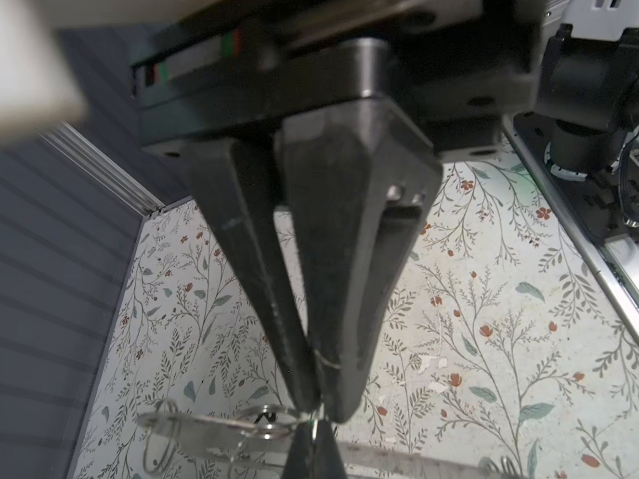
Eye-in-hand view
Q1. Where along the depth axis is the surface at (199,68), counting from the camera?
A1. 0.079 m

Q2. Find the difference in distance from the camera, the surface at (150,183) versus the surface at (335,39).
A2. 0.690 m

Q3. camera to the surface at (306,53) distance pls
A3. 0.070 m

Q4. I want to know how far the surface at (99,276) is from the camera.
A4. 0.635 m

Q5. What's the z-distance of the surface at (173,143) from the camera?
A5. 0.086 m

Q6. Tell me the distance from the camera to the surface at (161,124).
A6. 0.086 m

